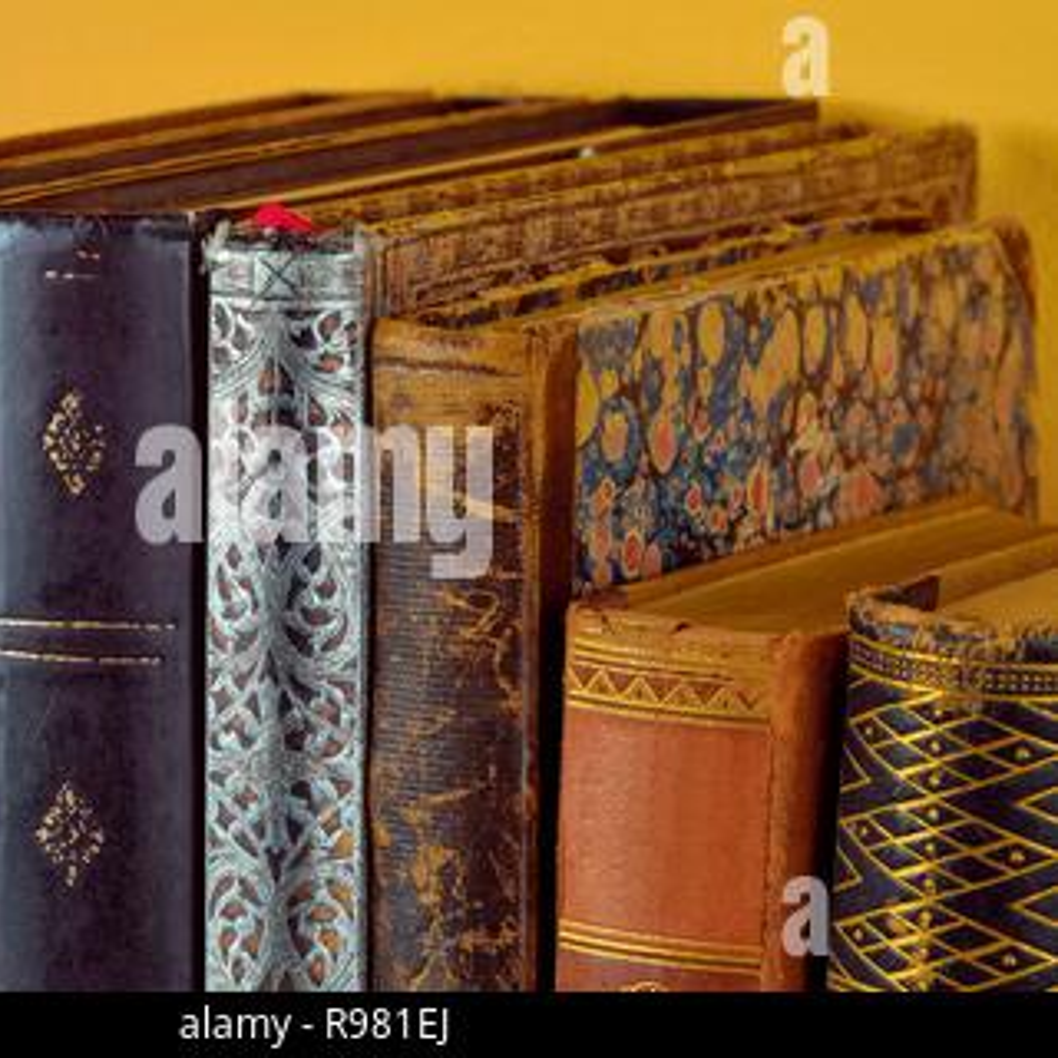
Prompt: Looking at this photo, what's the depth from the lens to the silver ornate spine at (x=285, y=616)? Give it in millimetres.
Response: 1051 millimetres

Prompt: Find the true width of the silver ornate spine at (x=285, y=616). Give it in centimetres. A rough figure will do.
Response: 3 centimetres

